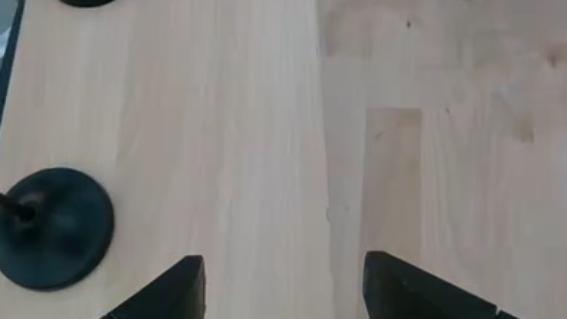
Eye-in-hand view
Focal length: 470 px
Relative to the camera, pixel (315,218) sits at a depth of 24.7 centimeters.
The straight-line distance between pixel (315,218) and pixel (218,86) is 9.8 centimeters.
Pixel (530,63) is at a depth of 45.5 centimeters.
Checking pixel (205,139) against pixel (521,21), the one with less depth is pixel (205,139).
